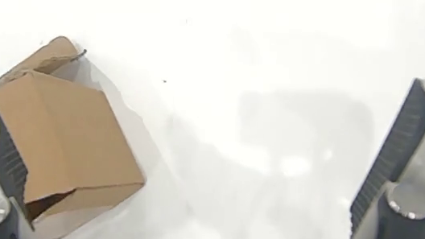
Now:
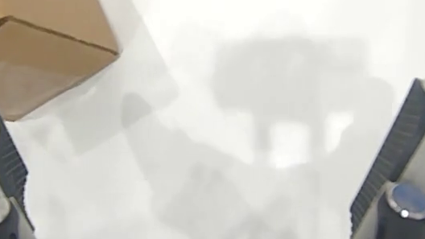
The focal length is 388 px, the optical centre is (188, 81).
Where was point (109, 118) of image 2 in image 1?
[139, 234]
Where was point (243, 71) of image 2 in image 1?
[241, 196]
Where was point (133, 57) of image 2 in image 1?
[155, 184]
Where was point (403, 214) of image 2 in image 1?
on the gripper
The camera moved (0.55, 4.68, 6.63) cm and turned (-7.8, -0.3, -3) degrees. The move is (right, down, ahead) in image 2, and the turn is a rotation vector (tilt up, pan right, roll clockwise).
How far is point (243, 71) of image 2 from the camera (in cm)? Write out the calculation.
Same point in image 1: (241, 196)
Lens distortion: small
With the camera's turn undone = (241, 196) rotated by (7.8, 0.3, 3) degrees = (237, 143)
Shift in y = 143 − 71 = 72 px
Pixels from centre = 143 − 81 = 62 px
Depth = (focal length × move down − pixels from centre × move ahead) ÷ shift = (388 × 4.68 − 62 × 6.63) ÷ 72 = (1815.84 − 411.06) ÷ 72 = 1404.78 ÷ 72 = 19.5 cm
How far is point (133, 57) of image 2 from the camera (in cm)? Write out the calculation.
Same point in image 1: (155, 184)
Lens distortion: small
With the camera's turn undone = (155, 184) rotated by (7.8, 0.3, 3) degrees = (154, 127)
Shift in y = 127 − 57 = 70 px
Pixels from centre = 127 − 81 = 46 px
Depth = (focal length × move down − pixels from centre × move ahead) ÷ shift = (388 × 4.68 − 46 × 6.63) ÷ 70 = (1815.84 − 304.98) ÷ 70 = 1510.86 ÷ 70 = 21.6 cm
